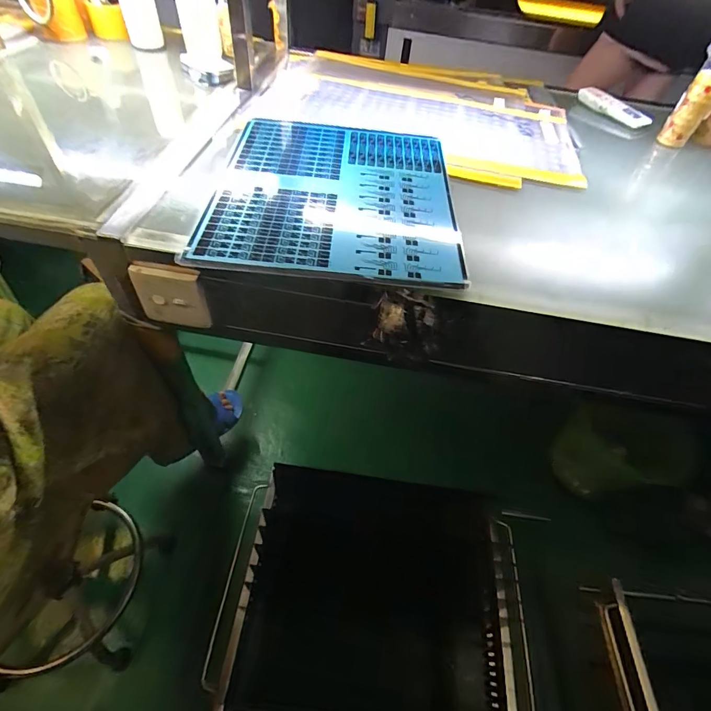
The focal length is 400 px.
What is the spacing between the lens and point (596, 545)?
32.53 inches

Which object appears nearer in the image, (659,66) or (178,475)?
(178,475)

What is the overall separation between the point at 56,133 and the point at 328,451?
0.953m

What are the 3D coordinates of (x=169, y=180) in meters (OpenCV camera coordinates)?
(-0.427, -0.403, 0.912)

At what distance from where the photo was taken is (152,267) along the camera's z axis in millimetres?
476

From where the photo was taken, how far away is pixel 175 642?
0.852 metres

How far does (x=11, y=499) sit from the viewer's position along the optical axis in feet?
1.233

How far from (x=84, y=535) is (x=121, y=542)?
78 millimetres

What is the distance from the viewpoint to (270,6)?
774 mm

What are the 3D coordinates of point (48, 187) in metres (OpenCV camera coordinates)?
(-0.722, -0.394, 0.932)

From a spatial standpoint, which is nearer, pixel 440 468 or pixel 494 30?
pixel 440 468

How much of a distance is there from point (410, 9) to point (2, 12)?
3.398 feet

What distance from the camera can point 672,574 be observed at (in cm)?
78.6

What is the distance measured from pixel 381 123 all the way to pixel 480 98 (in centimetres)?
26.1

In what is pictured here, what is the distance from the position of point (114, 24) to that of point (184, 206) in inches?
13.33

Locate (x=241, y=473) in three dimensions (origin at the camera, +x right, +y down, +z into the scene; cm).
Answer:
(-30.6, 31.7, 106.2)

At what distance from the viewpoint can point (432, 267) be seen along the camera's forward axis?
0.463 m

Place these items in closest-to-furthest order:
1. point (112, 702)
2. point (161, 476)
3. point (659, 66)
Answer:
point (112, 702), point (161, 476), point (659, 66)

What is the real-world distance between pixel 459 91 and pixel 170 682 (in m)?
1.333

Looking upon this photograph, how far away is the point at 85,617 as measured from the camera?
2.709ft

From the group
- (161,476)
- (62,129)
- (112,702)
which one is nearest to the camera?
(112,702)

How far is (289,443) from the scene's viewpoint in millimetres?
1083

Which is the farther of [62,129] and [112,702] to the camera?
[62,129]
